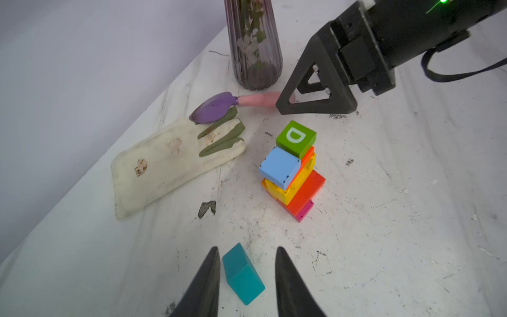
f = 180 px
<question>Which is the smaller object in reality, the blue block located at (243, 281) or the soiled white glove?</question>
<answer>blue block</answer>
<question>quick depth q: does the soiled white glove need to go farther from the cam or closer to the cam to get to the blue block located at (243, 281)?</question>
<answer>closer</answer>
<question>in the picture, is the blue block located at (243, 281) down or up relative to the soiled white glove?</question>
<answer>down</answer>
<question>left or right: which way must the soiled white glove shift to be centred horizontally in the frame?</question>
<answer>right</answer>
